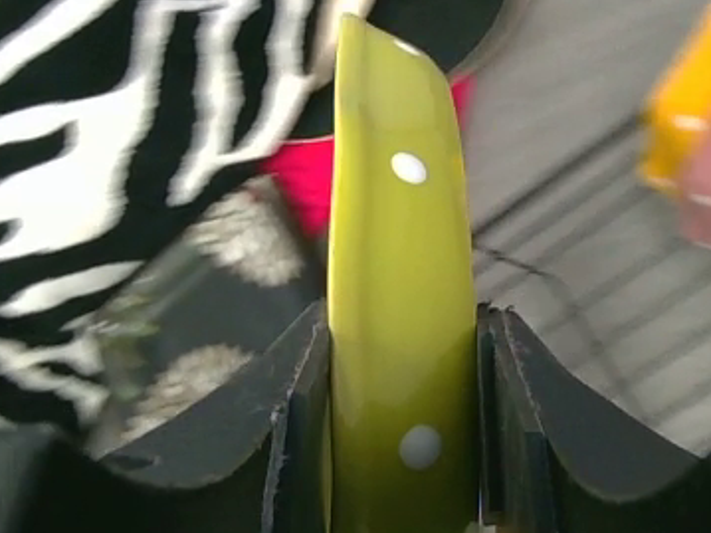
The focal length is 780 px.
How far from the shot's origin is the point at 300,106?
0.578 metres

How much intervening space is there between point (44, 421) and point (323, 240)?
0.905ft

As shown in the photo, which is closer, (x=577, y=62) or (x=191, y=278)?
(x=577, y=62)

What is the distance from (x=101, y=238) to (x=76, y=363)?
0.123 metres

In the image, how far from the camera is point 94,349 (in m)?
0.658

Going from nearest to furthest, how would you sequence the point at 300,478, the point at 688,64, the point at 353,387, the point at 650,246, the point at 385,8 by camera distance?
the point at 300,478
the point at 353,387
the point at 688,64
the point at 650,246
the point at 385,8

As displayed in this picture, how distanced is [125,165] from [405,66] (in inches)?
17.66

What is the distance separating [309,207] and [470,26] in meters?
0.175

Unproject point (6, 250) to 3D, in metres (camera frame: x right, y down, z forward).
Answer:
(-0.249, -0.012, 0.581)

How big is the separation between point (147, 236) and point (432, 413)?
0.515 meters

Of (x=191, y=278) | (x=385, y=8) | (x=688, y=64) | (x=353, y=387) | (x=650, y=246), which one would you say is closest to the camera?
(x=353, y=387)

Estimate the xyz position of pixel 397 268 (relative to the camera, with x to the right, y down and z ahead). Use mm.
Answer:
(7, 0, 128)

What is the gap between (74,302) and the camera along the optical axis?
2.049 ft

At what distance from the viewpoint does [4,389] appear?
2.083 ft

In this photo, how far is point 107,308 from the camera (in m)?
0.636

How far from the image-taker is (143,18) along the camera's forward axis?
0.556m

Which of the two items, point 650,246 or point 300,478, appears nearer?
point 300,478

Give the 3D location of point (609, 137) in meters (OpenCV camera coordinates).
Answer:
(0.164, -0.083, 0.487)

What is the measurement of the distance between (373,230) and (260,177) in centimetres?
46.6

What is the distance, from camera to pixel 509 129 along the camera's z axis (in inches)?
20.64

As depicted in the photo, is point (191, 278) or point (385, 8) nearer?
point (385, 8)

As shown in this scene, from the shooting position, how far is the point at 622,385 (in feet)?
1.506

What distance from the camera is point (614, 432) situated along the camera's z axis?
81 millimetres
